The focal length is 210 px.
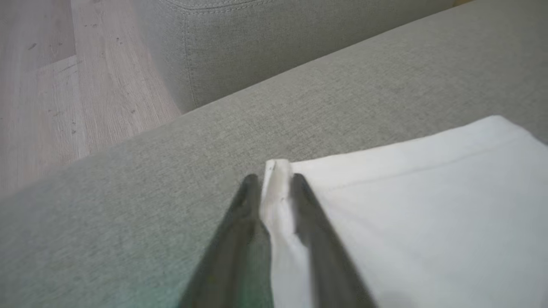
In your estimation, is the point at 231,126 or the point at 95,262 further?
the point at 231,126

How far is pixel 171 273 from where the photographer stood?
85 mm

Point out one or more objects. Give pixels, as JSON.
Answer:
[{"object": "white sleeve", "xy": [406, 205]}]

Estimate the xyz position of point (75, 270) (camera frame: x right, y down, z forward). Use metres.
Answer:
(-0.087, 0.047, 0.087)

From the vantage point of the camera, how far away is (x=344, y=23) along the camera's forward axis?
0.308 metres

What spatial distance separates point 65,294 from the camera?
0.082 meters

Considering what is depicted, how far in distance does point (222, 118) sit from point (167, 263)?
0.084 metres

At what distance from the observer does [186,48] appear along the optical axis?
0.261 metres

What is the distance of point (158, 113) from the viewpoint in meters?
0.573

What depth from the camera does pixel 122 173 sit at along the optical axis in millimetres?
111

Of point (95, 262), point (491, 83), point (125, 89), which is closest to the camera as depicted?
point (95, 262)

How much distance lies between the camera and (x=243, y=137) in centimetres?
11.9

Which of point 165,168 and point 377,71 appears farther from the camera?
point 377,71

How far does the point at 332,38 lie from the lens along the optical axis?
31.3 cm

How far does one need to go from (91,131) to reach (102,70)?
23.0cm

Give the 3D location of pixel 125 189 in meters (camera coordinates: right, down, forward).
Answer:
(-0.077, 0.014, 0.106)

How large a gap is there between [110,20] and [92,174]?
3.203 ft

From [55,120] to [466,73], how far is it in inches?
33.69
